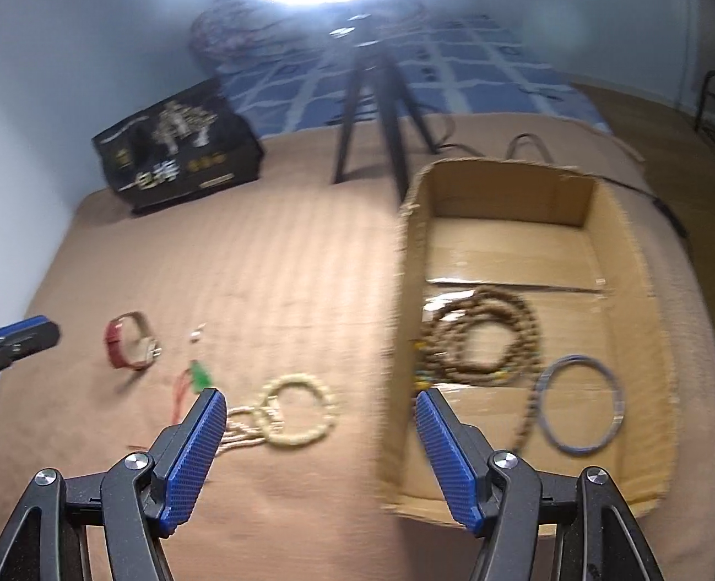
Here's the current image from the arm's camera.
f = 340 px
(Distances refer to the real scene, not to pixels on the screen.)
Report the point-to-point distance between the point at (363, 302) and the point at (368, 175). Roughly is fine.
175mm
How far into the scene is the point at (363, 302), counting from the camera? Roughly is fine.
280mm
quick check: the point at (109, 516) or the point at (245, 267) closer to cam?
the point at (109, 516)
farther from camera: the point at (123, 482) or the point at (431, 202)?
the point at (431, 202)
